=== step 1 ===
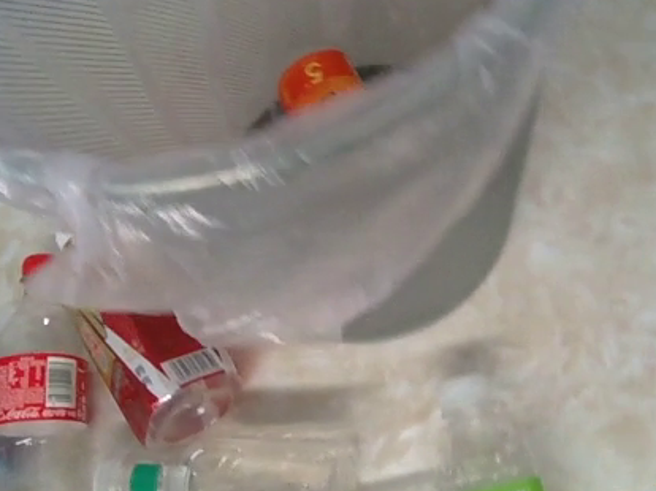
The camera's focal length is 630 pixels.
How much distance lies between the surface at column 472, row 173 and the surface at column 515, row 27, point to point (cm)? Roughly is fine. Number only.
5
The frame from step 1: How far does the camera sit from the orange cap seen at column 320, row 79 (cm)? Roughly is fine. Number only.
42
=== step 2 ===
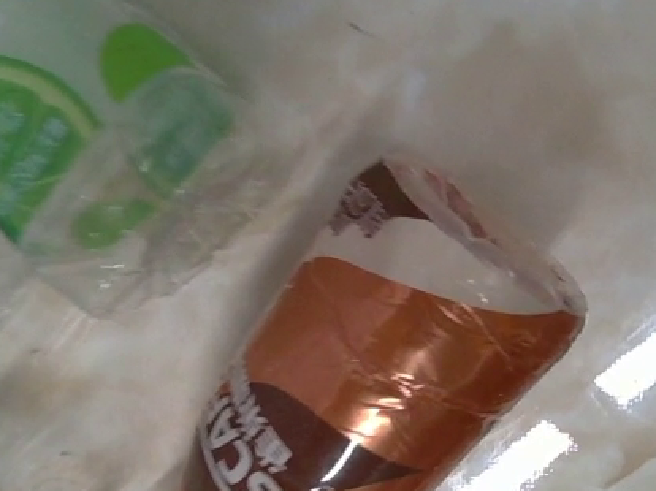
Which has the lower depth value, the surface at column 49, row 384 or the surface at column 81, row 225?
surface at column 81, row 225
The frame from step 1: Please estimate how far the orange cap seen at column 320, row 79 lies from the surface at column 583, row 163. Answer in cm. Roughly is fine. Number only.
19
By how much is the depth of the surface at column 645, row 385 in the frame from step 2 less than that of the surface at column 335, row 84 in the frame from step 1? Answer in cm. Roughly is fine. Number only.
25
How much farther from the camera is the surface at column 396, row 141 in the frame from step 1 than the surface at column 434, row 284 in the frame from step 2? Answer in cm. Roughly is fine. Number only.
5
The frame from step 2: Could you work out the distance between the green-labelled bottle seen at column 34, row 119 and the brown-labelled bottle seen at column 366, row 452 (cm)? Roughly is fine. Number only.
9
